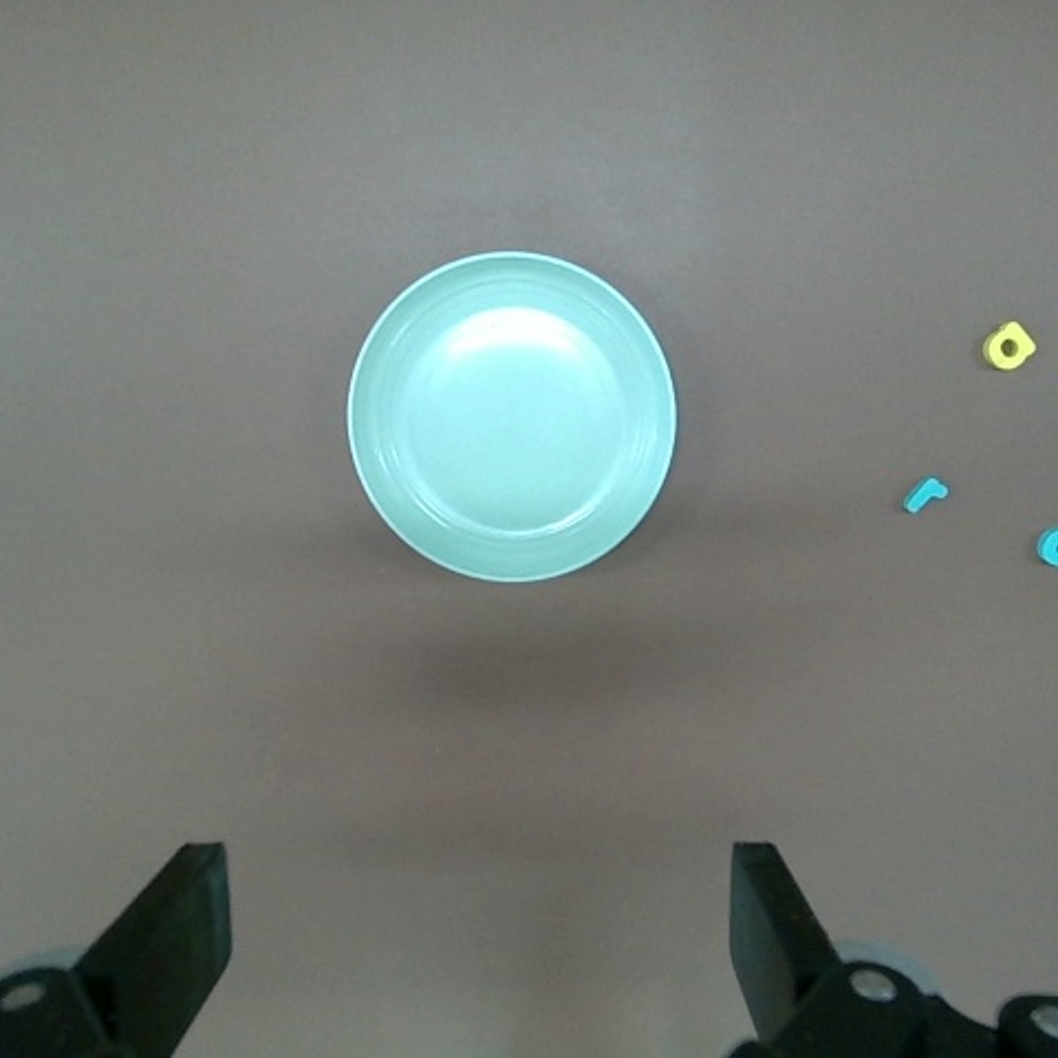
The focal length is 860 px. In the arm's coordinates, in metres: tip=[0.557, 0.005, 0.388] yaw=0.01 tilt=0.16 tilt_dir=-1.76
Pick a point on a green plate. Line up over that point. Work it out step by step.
Green plate: at (512, 397)
Going straight down, the gripper lands at: (538, 487)
Error right in the picture ≈ -0.014 m
Error up in the picture ≈ 0.056 m
Picture right, in the arm's axes = (cos(yaw), sin(yaw)) = (cos(0.01), sin(0.01)) = (1.000, 0.010)
Picture up, in the arm's axes = (-sin(yaw), cos(yaw)) = (-0.010, 1.000)
Move = error right × picture right + error up × picture up = -0.014 × (1.000, 0.010) + 0.056 × (-0.010, 1.000) = (-0.015, 0.056) m
Target = tip + move = (0.557, 0.005) + (-0.015, 0.056) = (0.542, 0.061) m
Distance to move = √((-0.015)² + 0.056²) = 0.058 m
Lined up to begin with (within 0.02 m)? 0.058 ≥ 0.02, so no
